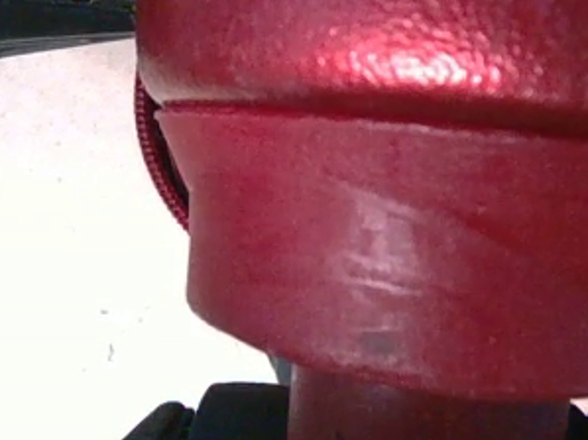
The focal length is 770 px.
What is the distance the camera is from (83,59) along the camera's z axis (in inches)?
11.47

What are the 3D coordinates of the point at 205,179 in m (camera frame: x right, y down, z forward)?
(-0.007, -0.003, 0.062)

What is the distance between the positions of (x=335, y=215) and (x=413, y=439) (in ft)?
0.06

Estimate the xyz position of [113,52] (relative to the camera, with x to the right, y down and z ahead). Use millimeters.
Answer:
(-66, -62, 291)

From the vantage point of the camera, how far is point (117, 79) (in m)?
0.29

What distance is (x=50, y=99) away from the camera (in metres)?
0.29

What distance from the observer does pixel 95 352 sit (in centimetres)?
29.8

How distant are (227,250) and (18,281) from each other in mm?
256

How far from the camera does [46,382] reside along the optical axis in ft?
0.98

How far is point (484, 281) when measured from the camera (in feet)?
0.17

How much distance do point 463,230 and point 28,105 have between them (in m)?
0.27

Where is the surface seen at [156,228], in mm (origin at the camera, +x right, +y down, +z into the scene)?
(-50, 3, 294)

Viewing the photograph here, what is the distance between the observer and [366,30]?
0.05m

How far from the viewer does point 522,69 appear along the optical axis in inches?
1.84

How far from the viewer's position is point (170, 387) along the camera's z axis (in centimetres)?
29.7

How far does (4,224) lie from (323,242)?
265 millimetres

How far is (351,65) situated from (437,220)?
0.01 meters
